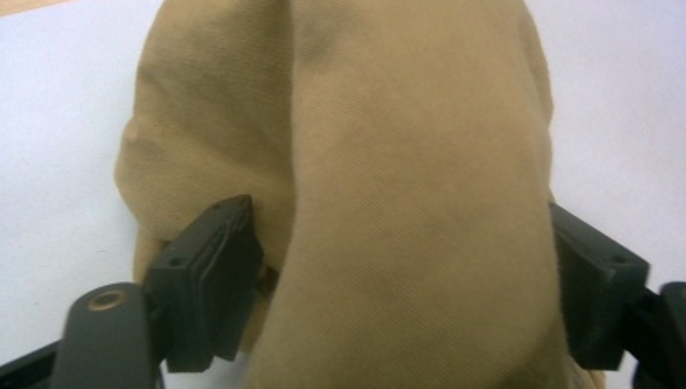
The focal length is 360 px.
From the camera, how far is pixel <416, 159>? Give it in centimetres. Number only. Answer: 5.6
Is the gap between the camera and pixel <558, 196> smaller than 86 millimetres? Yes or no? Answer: No
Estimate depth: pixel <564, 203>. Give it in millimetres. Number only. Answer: 155
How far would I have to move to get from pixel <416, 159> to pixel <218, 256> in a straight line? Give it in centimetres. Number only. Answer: 4.4
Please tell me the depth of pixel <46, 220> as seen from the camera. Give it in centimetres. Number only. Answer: 12.0
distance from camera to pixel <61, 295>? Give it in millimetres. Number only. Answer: 110
